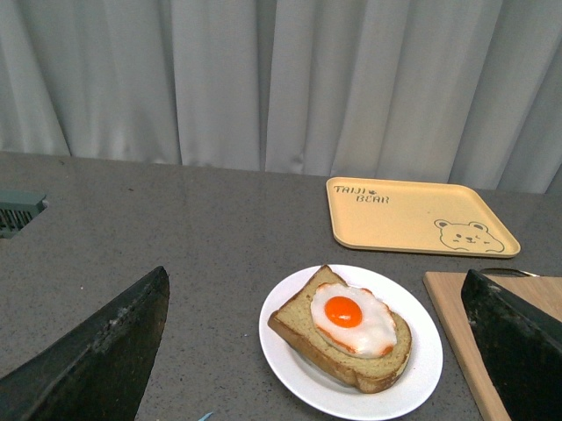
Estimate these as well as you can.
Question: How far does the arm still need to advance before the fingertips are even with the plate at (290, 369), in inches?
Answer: 5.7 in.

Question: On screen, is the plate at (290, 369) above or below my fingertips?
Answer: Below.

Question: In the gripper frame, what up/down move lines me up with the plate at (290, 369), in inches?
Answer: Down by 9.4 in.

